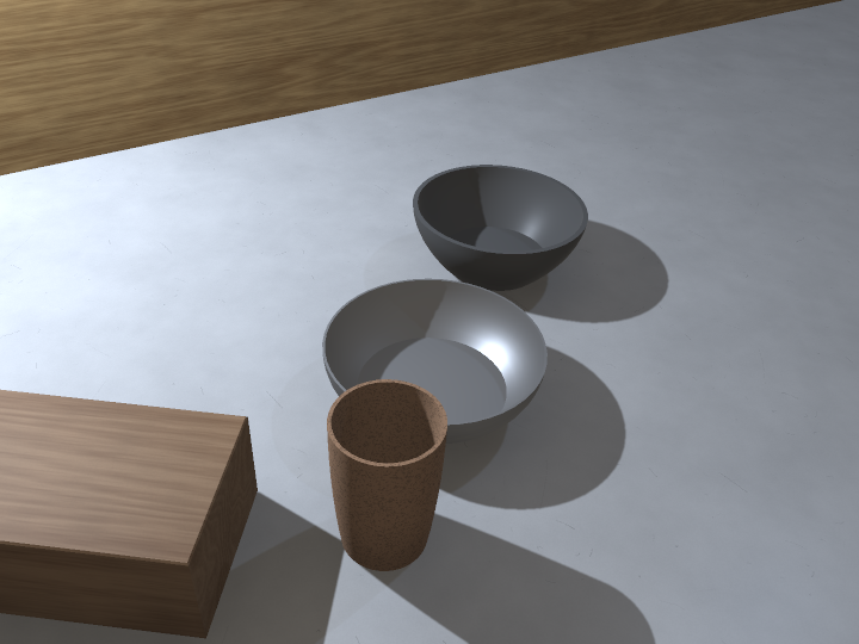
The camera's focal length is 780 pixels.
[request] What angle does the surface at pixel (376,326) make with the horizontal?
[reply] Around 52°
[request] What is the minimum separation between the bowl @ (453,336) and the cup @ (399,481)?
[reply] Around 1.5 centimeters
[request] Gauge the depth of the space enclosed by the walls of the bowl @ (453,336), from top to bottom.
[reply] Around 3.3 centimeters
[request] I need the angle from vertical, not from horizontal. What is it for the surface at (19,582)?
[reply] Around 0°
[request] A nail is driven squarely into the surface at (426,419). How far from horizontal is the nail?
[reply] Around 1°
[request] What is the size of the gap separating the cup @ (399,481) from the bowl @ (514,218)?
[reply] Around 16.8 centimeters
